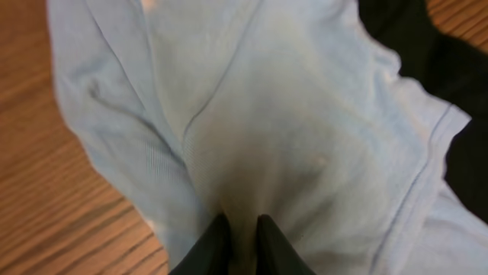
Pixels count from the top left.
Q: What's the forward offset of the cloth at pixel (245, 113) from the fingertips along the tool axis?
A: Around 6.1 cm to go.
